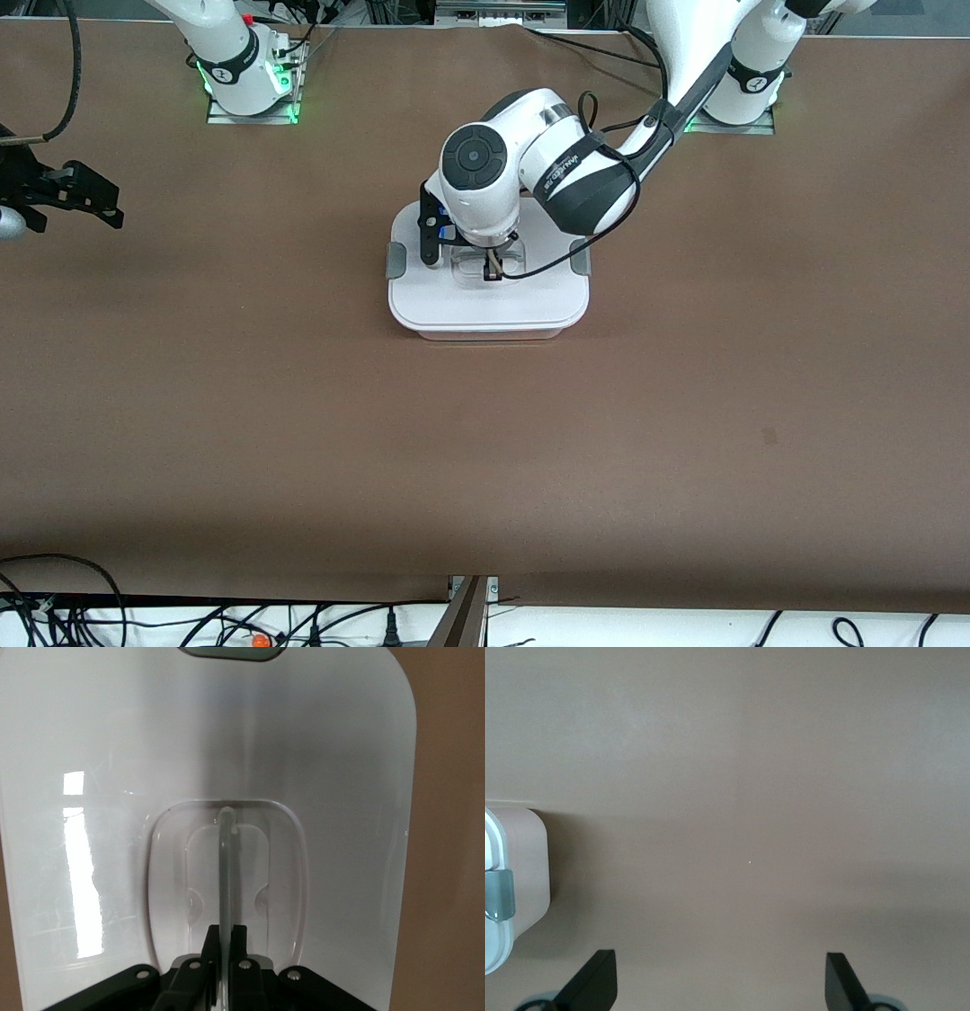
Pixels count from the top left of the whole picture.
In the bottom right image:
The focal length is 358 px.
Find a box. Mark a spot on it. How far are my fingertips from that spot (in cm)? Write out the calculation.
Where the fingertips would meet: at (724, 961), depth ~ 16.4 cm
Box: at (501, 886), depth ~ 43.8 cm
Ahead = object depth - fingertip depth = 43.8 - 16.4 = 27.4 cm
Right of the fingertips ~ -29.4 cm
Down from the fingertips ~ 0.9 cm
Distance = sqrt(ahead**2 + right**2 + down**2) = sqrt(27.4**2 + (-29.4)**2 + 0.9**2) = 40.2 cm
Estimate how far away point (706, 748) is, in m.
0.56
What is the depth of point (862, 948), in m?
0.59
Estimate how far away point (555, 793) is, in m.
0.58
